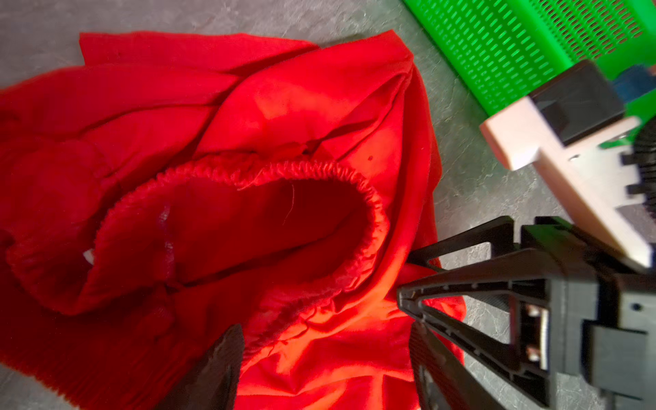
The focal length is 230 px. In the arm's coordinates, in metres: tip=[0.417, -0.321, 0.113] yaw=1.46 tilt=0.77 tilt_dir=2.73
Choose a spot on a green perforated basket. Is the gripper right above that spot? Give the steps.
Green perforated basket: pixel (509, 44)
Going straight down, the gripper lands at: (301, 315)
Offset right in the picture ≈ 0.206 m
Offset up in the picture ≈ 0.229 m
Picture right, in the arm's axes = (cos(yaw), sin(yaw)) = (cos(1.46), sin(1.46)) = (0.111, 0.994)
Picture up, in the arm's axes = (-sin(yaw), cos(yaw)) = (-0.994, 0.111)
Move = offset right * picture right + offset up * picture up = 0.206 * (0.111, 0.994) + 0.229 * (-0.994, 0.111) = (-0.205, 0.230) m
Target = tip + move = (0.417, -0.321) + (-0.205, 0.230) = (0.212, -0.091) m
Length of the move = sqrt((-0.205)^2 + 0.230^2) = 0.308 m
Lined up (within 0.02 m)? 0.308 >= 0.02, so no
